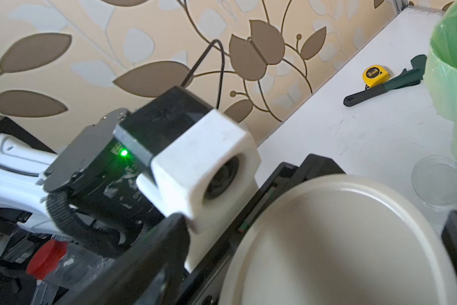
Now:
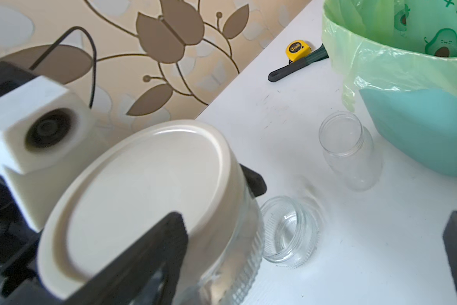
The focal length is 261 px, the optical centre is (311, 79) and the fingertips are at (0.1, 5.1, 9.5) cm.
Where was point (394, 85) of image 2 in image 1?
out of view
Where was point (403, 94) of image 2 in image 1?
out of view
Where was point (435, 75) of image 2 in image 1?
out of view
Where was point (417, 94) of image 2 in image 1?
out of view
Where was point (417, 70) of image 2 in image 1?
out of view
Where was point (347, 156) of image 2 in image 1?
[446, 209]
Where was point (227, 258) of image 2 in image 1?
out of view
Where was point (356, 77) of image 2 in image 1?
out of view
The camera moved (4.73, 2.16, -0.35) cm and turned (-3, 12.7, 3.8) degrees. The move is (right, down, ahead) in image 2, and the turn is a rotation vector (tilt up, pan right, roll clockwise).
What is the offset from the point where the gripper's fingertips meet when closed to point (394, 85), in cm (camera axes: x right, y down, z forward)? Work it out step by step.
Same point in image 1: out of view, so can't triangulate
Depth ≈ 24.2 cm
Right of the camera = (x - centre x) * depth / focal length = (394 - 311) * 24.2 / 261 = 7.7 cm
Down from the camera = (y - centre y) * depth / focal length = (85 - 79) * 24.2 / 261 = 0.6 cm
From the fingertips = (right, down, depth) - fingertips = (7.7, 0.6, 24.2) - (0.1, 5.1, 9.5) = (7.6, -4.5, 14.7) cm
Would the fingertips close on that exact spot? no
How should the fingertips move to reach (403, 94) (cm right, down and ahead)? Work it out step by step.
Same point in image 1: out of view, so can't triangulate
Depth ≈ 26.9 cm
Right of the camera = (x - centre x) * depth / focal length = (403 - 311) * 26.9 / 261 = 9.5 cm
Down from the camera = (y - centre y) * depth / focal length = (94 - 79) * 26.9 / 261 = 1.5 cm
From the fingertips = (right, down, depth) - fingertips = (9.5, 1.5, 26.9) - (0.1, 5.1, 9.5) = (9.4, -3.6, 17.4) cm
Would the fingertips close on that exact spot? no
